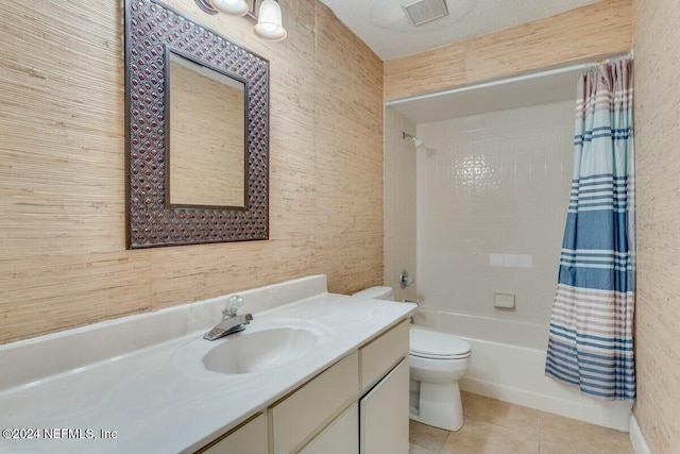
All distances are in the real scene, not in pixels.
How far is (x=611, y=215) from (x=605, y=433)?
1209 mm

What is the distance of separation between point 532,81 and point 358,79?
1.14 m

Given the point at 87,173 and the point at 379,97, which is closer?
the point at 87,173

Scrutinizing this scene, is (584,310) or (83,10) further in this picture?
(584,310)

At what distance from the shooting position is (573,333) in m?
1.91

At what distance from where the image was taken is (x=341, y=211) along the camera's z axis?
2010 mm

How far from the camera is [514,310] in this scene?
2.77 meters

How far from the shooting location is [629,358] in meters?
1.74

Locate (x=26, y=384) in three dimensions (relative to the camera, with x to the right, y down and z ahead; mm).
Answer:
(-745, 373, 786)

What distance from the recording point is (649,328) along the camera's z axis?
1521 mm

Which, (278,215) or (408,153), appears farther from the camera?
(408,153)

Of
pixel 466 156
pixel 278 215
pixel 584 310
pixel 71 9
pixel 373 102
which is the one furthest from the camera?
pixel 466 156

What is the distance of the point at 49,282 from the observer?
0.87 metres

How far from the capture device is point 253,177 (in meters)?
1.43

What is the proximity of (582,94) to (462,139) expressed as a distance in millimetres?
1079

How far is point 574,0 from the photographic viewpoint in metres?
1.85

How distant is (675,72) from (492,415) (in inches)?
75.6

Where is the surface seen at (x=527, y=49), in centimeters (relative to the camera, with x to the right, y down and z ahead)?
(116, -110, 206)

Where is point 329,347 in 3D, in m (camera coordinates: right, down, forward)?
(-0.03, 0.37, 1.02)

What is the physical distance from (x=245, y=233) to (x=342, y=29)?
147cm

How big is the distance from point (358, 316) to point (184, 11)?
4.26 ft

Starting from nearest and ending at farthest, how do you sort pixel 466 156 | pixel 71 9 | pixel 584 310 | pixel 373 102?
pixel 71 9, pixel 584 310, pixel 373 102, pixel 466 156

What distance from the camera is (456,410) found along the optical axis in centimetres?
190
